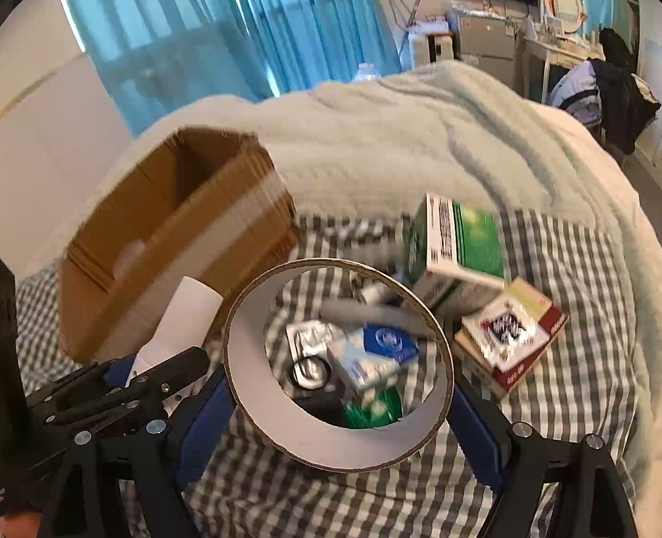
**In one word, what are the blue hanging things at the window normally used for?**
Shading

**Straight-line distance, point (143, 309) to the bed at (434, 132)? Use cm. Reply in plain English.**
In the real scene, point (143, 309) and the bed at (434, 132) are separated by 50.3 centimeters, point to point.

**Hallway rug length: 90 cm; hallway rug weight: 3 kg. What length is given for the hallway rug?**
The hallway rug's length is given as 90 cm.

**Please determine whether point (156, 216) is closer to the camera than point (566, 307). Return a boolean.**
false

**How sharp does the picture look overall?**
The picture looks somewhat soft and smeared, with fine details such as small print hard to make out.

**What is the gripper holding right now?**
It is holding a wide ring that looks like a roll of tape.

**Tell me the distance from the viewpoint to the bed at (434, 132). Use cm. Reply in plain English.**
The bed at (434, 132) appears at a camera distance of 44.7 centimeters.

